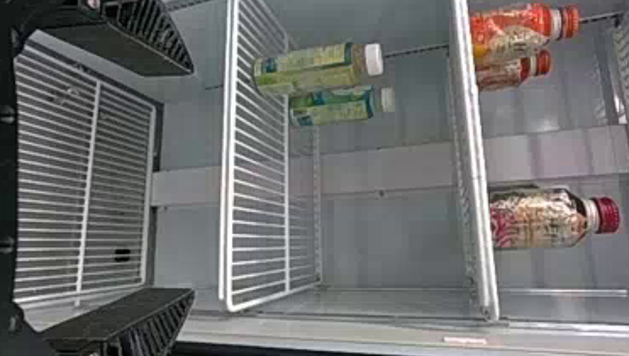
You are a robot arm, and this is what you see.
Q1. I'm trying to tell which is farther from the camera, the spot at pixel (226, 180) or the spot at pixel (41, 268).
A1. The spot at pixel (41, 268).

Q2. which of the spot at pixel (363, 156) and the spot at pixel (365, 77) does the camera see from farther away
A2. The spot at pixel (363, 156).

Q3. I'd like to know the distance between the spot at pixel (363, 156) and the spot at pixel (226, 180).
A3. 372 mm.

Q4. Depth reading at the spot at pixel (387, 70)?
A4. 760 mm.

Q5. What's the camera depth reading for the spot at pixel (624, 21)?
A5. 601 mm.

